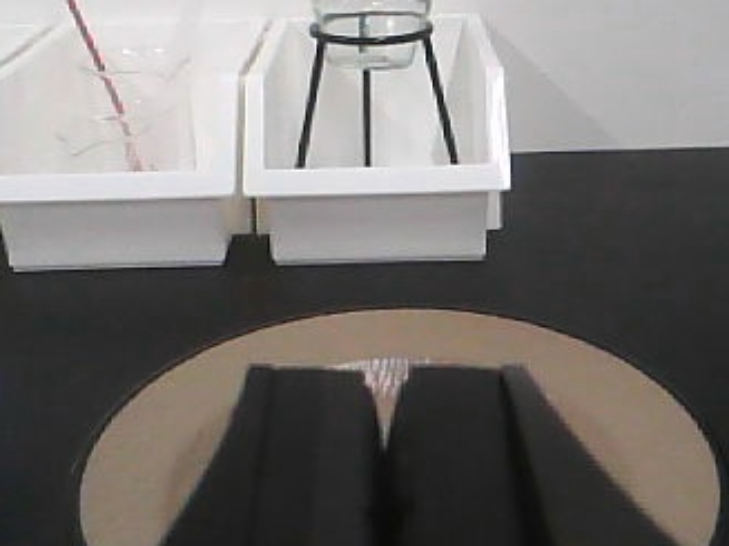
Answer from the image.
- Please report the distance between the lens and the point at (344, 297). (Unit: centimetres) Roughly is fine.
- ~63 centimetres
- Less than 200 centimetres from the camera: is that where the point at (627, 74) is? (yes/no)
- yes
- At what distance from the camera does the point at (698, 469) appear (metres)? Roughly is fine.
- ~0.40 metres
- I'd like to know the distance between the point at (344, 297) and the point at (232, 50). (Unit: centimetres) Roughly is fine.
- ~27 centimetres
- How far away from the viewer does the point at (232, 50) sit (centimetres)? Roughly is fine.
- ~82 centimetres
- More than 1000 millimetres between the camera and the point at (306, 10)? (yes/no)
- no
